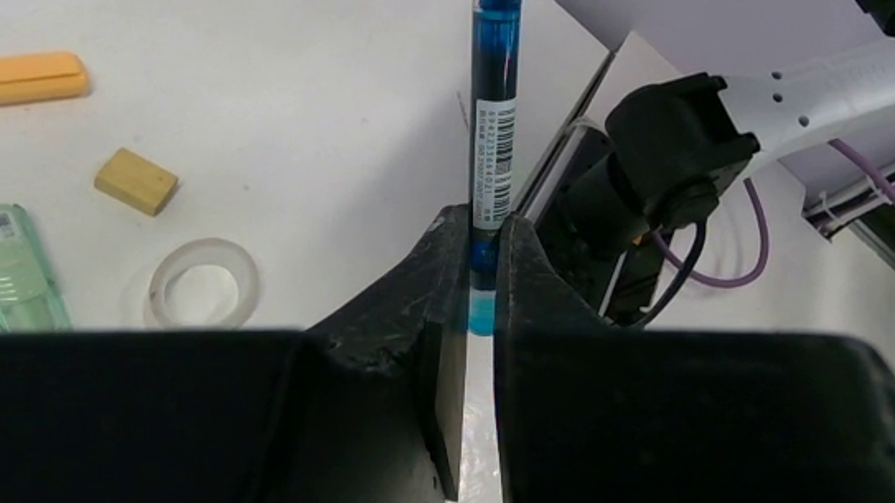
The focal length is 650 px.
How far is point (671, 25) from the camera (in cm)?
69.4
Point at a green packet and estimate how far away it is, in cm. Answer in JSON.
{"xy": [23, 300], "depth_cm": 27.3}
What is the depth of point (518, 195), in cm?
49.1
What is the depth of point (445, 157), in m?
0.47
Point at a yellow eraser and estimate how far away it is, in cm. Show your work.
Location: (129, 177)
Opposite edges: (125, 203), (146, 160)
Span in the image = √((146 - 125)² + (203 - 160)²) = 48 px
Real span ≈ 2.4 cm
Distance = focal length × real span / span in the image = 650 × 2.4 / 48 = 32.5 cm
